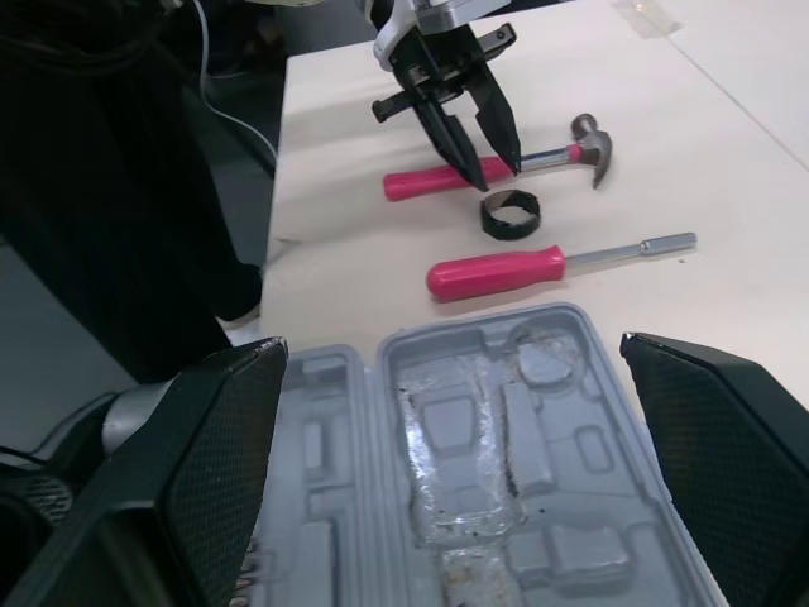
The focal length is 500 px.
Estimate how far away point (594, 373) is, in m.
0.264
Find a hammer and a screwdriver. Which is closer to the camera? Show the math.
Hammer: pixel (590, 151), depth ≈ 38.2 cm
Screwdriver: pixel (487, 275), depth ≈ 31.5 cm
Depths: 31.5 < 38.2
Closer to the camera: screwdriver
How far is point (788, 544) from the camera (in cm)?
5.9
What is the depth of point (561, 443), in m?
0.244
